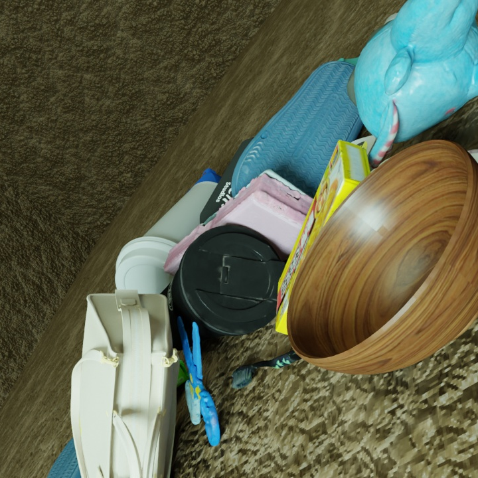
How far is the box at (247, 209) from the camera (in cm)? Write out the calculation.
Edge pixels: (172, 275), (283, 180)
Actual size ≈ 16.0 cm
Apparent size = √((283 - 172)² + (275 - 180)²) = 146 px
Focal length ≈ 610 px
Depth = focal length × actual size / apparent size = 610 × 16.0 / 146 = 66.8 cm
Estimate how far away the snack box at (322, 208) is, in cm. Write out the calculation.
Edge pixels: (361, 144), (279, 333)
Actual size ≈ 16.9 cm
Apparent size = √((361 - 279)² + (333 - 144)²) = 206 px
Depth = focal length × actual size / apparent size = 610 × 16.9 / 206 = 50.0 cm
